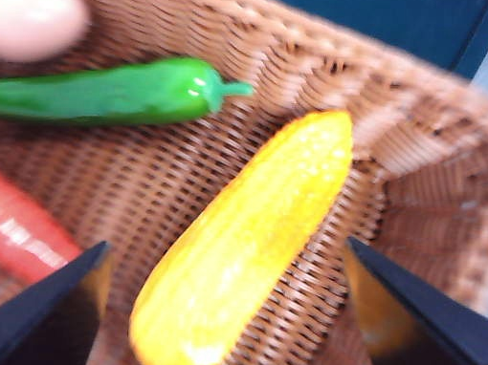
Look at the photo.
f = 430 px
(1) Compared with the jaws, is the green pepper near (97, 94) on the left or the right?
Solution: Left.
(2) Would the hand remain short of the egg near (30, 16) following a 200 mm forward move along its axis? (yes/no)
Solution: No.
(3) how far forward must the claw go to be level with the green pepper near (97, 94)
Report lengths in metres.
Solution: 0.112 m.
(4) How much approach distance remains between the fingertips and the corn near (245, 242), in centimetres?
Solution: 5.3 cm.
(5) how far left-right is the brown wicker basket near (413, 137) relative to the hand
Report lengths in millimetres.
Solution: Right: 80 mm.
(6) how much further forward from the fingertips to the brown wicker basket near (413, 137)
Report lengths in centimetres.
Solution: 7.6 cm.
